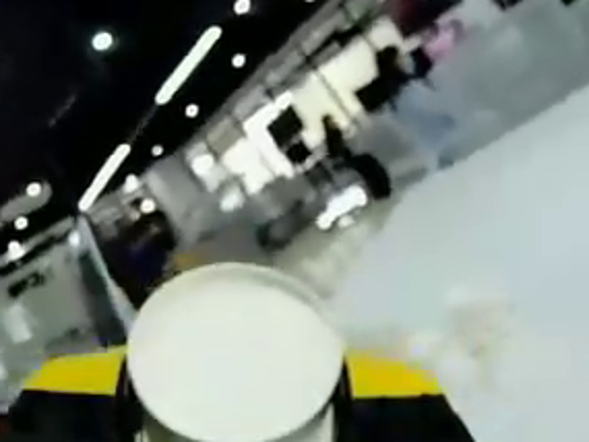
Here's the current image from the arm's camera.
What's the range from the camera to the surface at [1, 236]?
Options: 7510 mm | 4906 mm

4906 mm

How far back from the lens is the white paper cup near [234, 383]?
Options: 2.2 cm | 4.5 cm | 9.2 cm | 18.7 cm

9.2 cm

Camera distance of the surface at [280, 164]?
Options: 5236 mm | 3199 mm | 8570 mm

5236 mm

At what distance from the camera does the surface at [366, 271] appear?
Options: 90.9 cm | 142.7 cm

90.9 cm

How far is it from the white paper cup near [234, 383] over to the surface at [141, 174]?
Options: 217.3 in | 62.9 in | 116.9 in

217.3 in

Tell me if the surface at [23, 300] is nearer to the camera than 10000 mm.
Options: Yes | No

Yes

